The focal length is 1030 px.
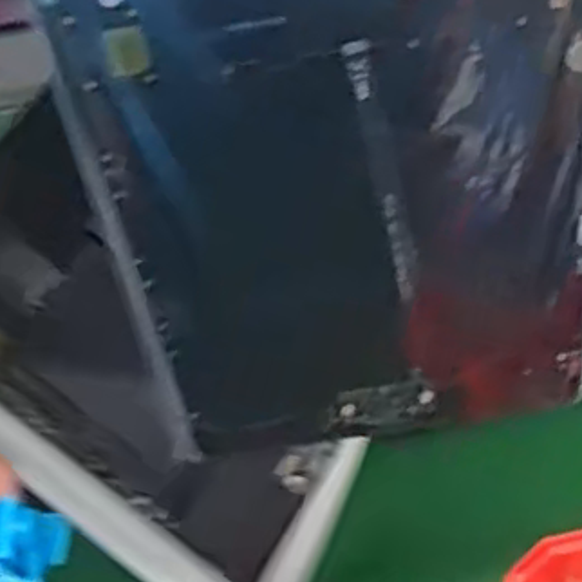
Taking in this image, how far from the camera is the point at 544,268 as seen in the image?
357mm

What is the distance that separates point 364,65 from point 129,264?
106 mm

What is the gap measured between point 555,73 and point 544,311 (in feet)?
0.343

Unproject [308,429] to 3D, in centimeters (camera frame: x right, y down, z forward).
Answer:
(0.8, 5.5, 41.6)

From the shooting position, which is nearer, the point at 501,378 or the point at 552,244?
the point at 552,244

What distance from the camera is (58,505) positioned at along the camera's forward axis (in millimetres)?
475

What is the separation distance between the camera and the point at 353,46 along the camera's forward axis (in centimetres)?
29.3

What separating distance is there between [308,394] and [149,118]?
13.9 cm

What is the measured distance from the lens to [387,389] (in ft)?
1.329

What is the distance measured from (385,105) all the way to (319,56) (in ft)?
0.082

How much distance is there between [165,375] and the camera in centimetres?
38.6

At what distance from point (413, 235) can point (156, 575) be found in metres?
0.243

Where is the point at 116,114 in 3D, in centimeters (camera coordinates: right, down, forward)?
(-5.0, -5.2, 31.0)

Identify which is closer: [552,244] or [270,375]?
[552,244]

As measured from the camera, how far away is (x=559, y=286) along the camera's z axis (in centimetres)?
36.4

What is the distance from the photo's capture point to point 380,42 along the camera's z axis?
29.3 cm

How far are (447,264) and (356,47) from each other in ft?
0.304

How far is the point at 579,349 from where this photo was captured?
38.9 cm

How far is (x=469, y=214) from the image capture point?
0.339 metres

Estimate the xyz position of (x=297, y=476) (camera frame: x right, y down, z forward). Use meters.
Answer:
(0.004, 0.097, 0.547)
